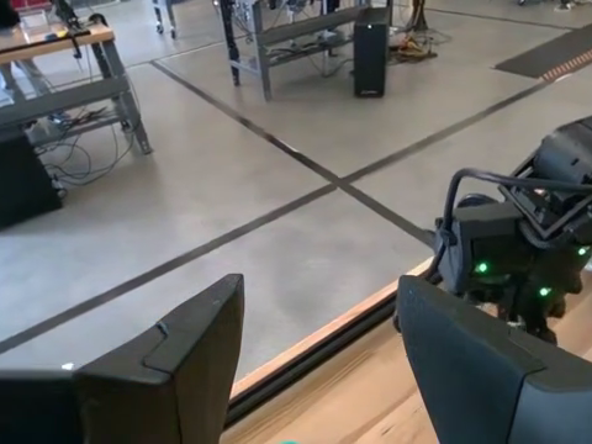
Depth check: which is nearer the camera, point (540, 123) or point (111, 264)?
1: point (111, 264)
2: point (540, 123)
1: point (111, 264)
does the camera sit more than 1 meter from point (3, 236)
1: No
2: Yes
2: Yes
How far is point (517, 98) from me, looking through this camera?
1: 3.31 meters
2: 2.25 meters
1: 3.31 meters
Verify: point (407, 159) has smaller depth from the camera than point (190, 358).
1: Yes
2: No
2: No
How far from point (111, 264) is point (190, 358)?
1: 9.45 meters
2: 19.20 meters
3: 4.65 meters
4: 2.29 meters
4: 2.29 meters
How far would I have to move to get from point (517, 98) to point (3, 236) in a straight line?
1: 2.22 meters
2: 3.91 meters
2: 3.91 meters
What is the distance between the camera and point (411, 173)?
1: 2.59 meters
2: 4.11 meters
1: 2.59 meters
